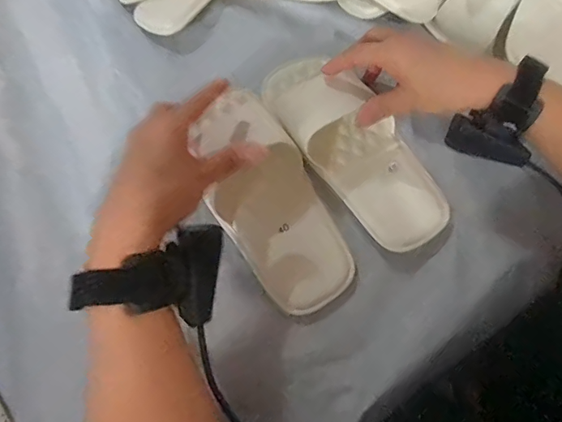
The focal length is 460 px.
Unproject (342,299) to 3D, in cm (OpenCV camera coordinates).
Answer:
(5.7, 7.4, 40.5)

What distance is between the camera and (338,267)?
40.4 centimetres

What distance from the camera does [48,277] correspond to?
0.472 m

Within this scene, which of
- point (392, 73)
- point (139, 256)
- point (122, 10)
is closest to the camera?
point (139, 256)

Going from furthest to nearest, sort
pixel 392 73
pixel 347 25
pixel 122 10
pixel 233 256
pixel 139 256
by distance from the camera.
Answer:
pixel 122 10
pixel 347 25
pixel 233 256
pixel 392 73
pixel 139 256

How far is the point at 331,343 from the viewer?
396 millimetres

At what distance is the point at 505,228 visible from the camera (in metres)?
0.385

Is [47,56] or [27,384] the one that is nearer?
[27,384]

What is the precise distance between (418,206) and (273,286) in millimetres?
144

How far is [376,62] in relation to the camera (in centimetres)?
37.7

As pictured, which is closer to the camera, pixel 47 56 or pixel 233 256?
pixel 233 256

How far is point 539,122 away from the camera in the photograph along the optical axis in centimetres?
32.2

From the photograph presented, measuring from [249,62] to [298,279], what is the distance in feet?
0.823

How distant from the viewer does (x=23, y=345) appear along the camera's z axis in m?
0.449

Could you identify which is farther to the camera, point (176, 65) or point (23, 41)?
point (23, 41)

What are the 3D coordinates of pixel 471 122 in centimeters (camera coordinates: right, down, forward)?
(16.3, -7.4, 36.2)

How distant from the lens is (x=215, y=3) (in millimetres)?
522

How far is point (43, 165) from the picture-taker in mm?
512

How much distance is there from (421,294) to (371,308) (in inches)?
1.74

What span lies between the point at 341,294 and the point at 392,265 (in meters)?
0.051

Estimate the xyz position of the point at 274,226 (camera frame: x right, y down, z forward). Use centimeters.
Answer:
(-0.2, 1.2, 42.5)

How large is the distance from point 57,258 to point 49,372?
9.8 centimetres

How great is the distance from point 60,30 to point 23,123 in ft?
0.409
